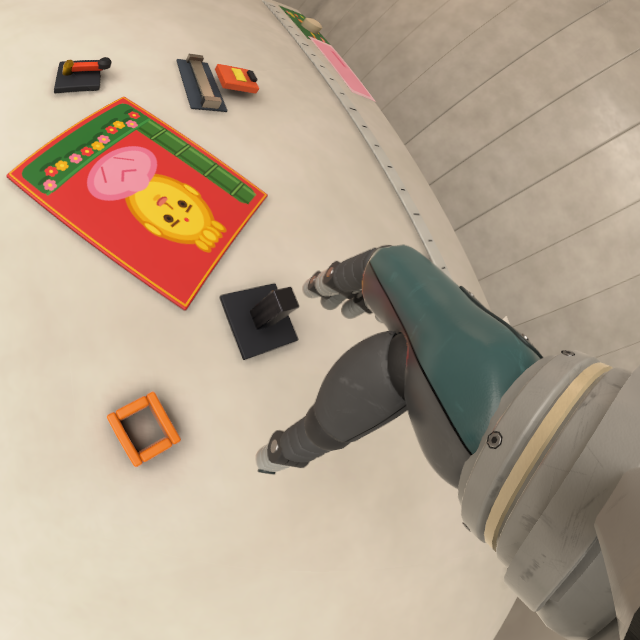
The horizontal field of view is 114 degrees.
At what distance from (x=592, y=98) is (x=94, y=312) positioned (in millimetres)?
1897

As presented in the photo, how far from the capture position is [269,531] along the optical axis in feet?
1.095

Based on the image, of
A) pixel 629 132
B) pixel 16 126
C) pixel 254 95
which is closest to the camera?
pixel 16 126

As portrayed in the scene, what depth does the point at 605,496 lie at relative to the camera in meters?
0.031

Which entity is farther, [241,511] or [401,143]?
[401,143]

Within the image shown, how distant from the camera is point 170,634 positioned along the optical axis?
209 mm

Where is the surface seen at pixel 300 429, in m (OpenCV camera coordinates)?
(-0.008, 0.047, 0.131)

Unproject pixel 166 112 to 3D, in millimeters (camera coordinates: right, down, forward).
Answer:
(-275, -372, 444)

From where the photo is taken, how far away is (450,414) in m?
0.072

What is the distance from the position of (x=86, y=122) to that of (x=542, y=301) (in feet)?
5.884

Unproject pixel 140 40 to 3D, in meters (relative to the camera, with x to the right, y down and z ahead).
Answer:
(-0.416, -0.648, 0.455)

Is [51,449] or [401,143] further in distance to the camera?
[401,143]

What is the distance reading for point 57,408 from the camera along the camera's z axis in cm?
24.6

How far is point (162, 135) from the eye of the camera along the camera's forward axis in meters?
0.419

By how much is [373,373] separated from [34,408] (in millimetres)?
347

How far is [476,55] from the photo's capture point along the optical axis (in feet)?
3.780

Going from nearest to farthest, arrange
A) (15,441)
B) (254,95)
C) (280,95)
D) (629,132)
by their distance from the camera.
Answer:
(15,441), (254,95), (280,95), (629,132)

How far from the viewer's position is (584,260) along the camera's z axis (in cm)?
112.3

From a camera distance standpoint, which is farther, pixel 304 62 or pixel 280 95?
pixel 304 62

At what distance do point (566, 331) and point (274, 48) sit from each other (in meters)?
1.726

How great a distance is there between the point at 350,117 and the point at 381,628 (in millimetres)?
1217

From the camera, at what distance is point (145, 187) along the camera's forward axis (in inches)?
14.91

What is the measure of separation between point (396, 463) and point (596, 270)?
1387mm
